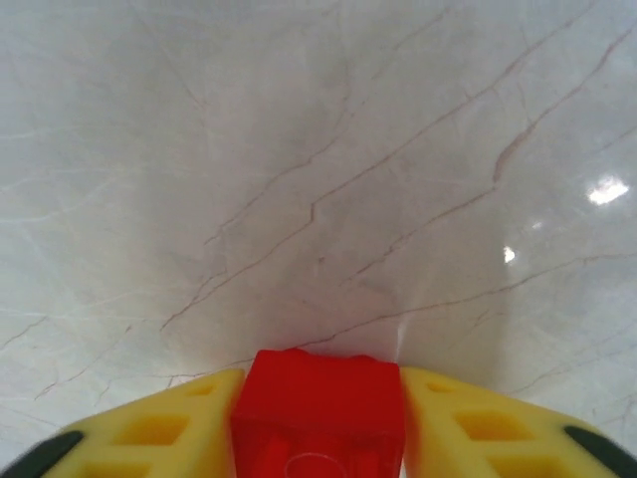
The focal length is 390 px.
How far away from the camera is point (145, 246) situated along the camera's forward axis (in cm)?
8.8

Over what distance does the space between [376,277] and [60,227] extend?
73 millimetres

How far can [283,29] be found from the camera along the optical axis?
2.63 inches

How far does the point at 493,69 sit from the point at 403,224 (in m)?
0.03

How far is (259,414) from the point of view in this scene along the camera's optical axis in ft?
0.24

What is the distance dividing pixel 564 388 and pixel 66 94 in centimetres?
12.3

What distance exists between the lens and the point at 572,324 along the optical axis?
0.08 m

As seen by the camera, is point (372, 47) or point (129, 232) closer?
point (372, 47)

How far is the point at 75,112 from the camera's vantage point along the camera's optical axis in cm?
7.8

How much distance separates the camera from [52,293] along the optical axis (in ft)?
0.32

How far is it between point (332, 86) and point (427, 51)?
0.66 inches

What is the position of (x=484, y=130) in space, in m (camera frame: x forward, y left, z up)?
(0.069, -0.030, 0.019)

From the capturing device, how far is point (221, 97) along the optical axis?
0.07m

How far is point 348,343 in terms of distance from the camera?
91mm

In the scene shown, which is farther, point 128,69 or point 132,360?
point 132,360

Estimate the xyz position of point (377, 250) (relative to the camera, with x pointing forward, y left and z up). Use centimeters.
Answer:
(8.1, -1.3, -0.2)
